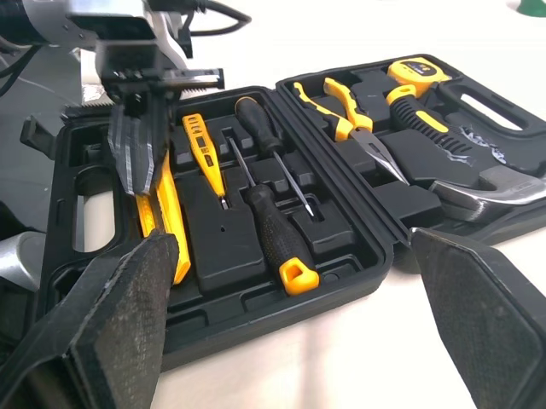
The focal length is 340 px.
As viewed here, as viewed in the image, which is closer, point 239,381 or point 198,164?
point 239,381

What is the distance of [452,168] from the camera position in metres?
0.234

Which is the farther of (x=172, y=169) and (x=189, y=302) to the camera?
(x=172, y=169)

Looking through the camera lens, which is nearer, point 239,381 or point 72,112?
point 239,381

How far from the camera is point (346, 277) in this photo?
0.184 meters

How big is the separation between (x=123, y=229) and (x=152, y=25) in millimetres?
123

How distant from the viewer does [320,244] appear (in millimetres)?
195

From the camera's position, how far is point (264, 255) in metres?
0.195

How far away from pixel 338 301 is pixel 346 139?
0.455 ft

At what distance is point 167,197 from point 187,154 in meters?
0.050

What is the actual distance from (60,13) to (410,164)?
0.268 metres

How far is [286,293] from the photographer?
184mm

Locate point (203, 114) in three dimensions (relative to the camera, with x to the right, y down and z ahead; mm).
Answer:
(-64, -82, 298)

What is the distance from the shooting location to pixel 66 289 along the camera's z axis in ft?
0.614

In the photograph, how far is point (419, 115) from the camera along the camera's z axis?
27.7 centimetres

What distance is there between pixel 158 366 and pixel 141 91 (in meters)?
0.187

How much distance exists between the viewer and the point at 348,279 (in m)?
0.181

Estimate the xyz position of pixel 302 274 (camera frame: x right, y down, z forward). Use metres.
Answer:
(0.015, 0.037, 0.179)

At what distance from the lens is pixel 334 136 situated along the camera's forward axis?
0.273 m

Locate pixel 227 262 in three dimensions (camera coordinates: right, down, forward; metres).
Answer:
(-0.027, 0.032, 0.189)

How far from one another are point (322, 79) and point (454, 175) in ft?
0.545
